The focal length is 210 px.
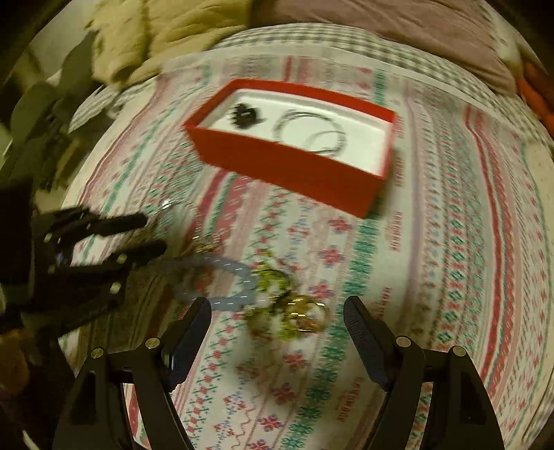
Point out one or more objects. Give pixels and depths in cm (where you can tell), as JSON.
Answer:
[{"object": "thin bead bracelet", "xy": [311, 133]}, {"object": "mauve pillow", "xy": [398, 37]}, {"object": "patterned cloth", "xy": [450, 242], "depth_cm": 14.7}, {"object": "blue bead bracelet", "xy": [215, 280]}, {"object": "red box", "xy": [287, 166], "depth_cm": 15.9}, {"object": "black hair clip", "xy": [244, 115], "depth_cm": 17.1}]

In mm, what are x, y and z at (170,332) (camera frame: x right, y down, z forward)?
(-45, 37, 76)

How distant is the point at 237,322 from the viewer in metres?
0.154

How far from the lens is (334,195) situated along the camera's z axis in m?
0.163

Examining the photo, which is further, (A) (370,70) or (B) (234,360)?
(A) (370,70)

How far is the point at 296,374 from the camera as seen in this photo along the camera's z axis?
136 millimetres

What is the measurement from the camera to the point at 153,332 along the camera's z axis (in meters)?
0.156

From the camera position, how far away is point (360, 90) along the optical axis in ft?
0.798

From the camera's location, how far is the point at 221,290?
165 millimetres

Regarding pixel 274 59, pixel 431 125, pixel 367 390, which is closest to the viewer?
pixel 367 390

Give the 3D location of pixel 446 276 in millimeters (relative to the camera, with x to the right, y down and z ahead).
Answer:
(143, 28, 138)

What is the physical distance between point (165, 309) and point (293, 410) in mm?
135

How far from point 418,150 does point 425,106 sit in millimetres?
134

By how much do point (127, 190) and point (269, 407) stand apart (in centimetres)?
28.6

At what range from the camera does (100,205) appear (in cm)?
22.4

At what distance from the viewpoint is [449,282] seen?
0.444ft

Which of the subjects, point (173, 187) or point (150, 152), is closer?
point (173, 187)

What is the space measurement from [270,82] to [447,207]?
0.726 feet
